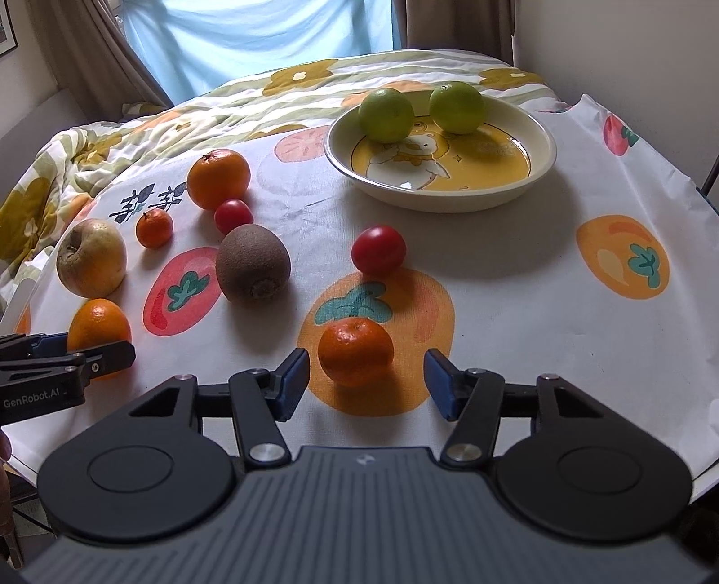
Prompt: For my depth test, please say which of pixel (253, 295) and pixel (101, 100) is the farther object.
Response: pixel (101, 100)

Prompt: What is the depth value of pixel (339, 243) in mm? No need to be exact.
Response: about 237 mm

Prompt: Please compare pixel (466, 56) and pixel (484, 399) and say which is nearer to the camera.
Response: pixel (484, 399)

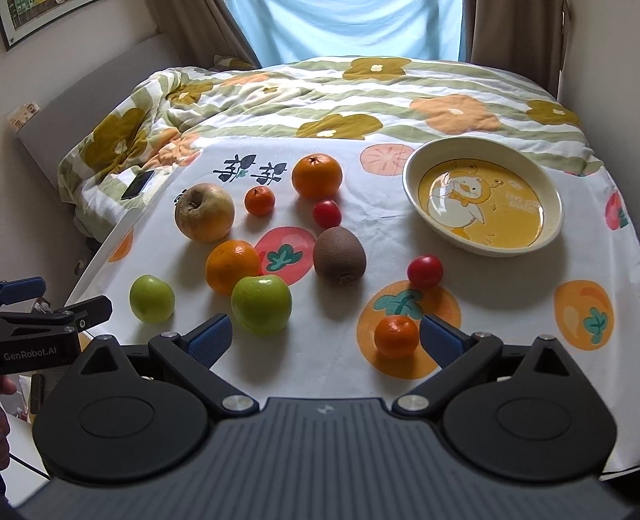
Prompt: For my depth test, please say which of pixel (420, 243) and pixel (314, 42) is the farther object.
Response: pixel (314, 42)

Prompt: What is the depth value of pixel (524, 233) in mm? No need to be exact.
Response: about 278 mm

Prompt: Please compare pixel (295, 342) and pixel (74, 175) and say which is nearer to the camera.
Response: pixel (295, 342)

